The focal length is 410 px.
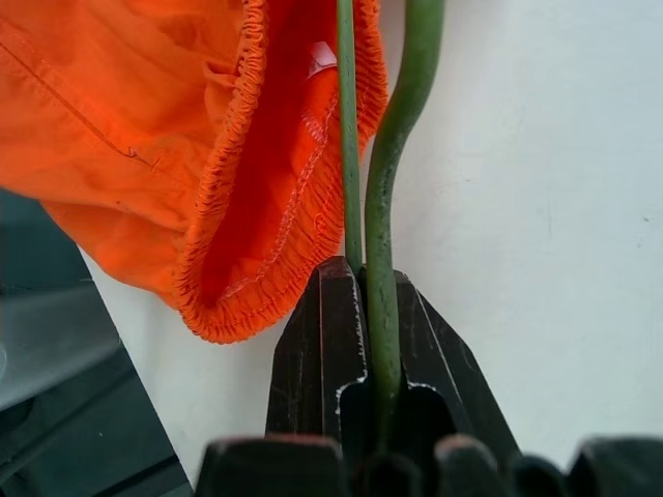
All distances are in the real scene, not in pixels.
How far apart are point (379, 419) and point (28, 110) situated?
0.202 meters

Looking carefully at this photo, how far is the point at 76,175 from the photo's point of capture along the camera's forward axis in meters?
0.177

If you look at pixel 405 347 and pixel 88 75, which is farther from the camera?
pixel 88 75

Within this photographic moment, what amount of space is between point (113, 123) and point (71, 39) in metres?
0.042

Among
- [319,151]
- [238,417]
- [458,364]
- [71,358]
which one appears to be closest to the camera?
[458,364]

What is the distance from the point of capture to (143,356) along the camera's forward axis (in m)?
0.222

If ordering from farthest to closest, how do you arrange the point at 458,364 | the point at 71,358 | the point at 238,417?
the point at 71,358, the point at 238,417, the point at 458,364

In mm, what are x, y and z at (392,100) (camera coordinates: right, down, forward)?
(10, -22, 61)

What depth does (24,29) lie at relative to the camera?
0.181 meters

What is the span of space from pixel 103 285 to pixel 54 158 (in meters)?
0.065

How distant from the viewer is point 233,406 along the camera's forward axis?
234mm

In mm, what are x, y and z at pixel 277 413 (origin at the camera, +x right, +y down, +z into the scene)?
(-7, 23, 57)

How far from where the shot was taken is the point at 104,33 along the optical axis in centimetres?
18.0

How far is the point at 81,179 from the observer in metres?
0.176

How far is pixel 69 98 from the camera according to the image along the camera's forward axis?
7.13 inches

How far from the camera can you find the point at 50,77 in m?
0.181

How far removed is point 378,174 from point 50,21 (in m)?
0.197

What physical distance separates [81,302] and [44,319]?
0.043 m

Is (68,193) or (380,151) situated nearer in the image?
(380,151)

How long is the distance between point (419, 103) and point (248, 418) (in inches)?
8.70

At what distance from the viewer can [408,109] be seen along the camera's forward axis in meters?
0.060

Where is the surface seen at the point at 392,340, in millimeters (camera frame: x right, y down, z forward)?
(10, 14, 63)

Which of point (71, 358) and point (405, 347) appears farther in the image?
point (71, 358)
